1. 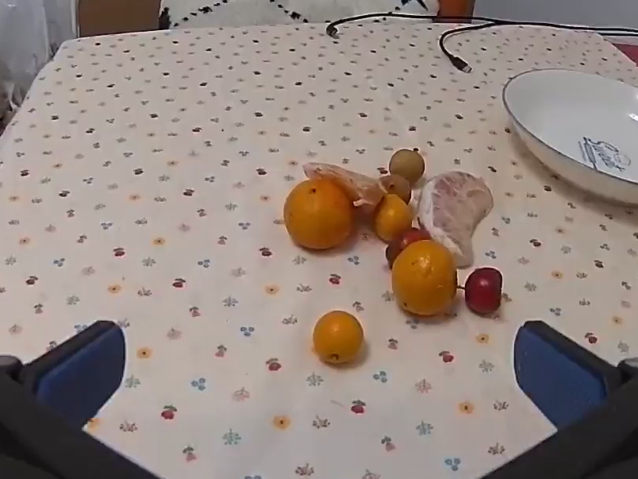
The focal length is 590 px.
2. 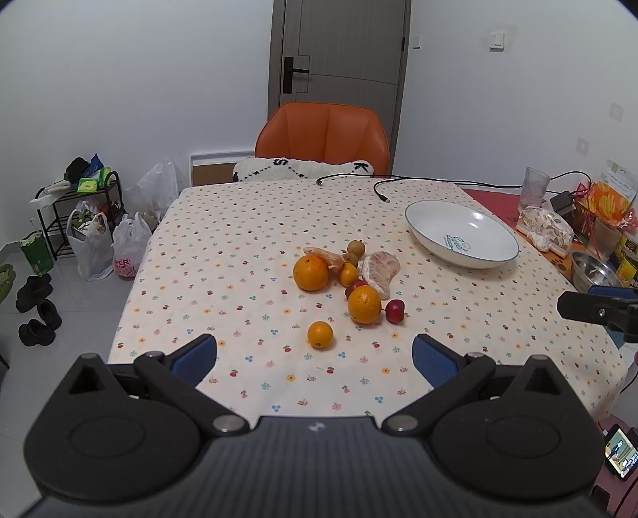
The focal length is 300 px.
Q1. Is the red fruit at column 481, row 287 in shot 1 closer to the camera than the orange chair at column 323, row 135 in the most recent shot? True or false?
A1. true

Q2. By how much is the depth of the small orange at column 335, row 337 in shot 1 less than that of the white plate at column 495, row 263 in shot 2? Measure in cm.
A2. 9.4

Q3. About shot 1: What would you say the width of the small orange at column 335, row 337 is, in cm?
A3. 2.5

